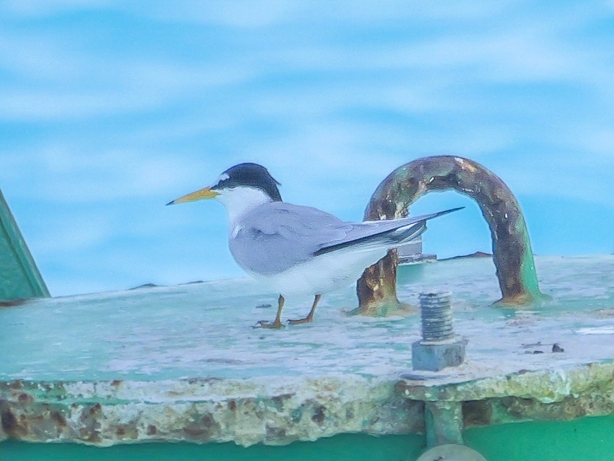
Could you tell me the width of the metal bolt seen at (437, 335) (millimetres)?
31 millimetres, roughly.
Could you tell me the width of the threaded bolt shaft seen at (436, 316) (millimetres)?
18 millimetres, roughly.
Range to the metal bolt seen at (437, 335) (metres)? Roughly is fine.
0.78 metres, roughly.
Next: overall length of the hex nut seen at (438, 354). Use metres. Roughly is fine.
It comes to about 0.03 metres.
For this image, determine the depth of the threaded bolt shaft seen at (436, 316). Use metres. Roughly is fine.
The camera is 0.79 metres from the threaded bolt shaft seen at (436, 316).
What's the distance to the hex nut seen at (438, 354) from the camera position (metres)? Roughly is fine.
0.77 metres from the camera.
